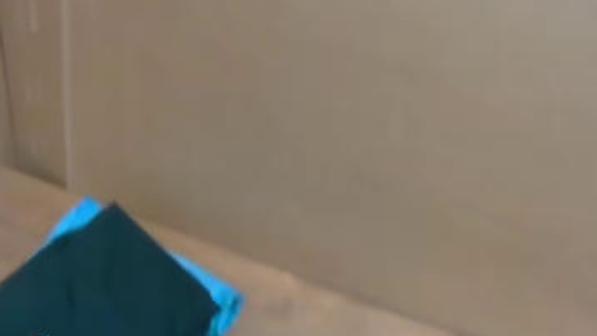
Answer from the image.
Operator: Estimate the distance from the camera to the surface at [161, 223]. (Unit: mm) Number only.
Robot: 833
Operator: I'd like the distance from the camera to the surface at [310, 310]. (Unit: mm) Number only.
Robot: 785
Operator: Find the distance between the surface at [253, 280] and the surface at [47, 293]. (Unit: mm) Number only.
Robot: 333
